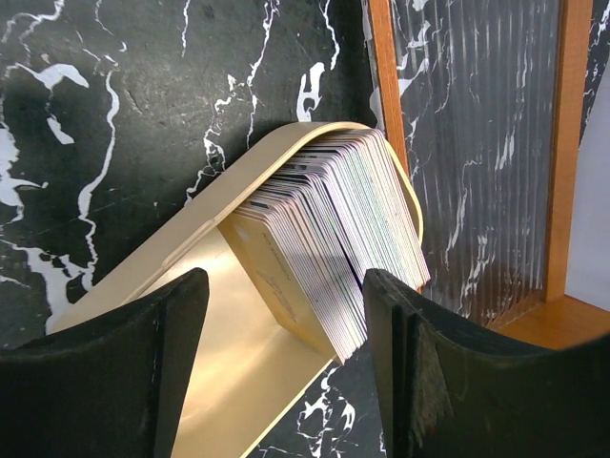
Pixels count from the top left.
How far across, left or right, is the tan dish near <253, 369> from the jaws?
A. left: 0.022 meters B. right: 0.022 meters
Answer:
A
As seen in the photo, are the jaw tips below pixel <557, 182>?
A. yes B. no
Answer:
A
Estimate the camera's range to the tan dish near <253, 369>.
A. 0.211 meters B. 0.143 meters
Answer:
A
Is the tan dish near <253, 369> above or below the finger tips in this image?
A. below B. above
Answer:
A
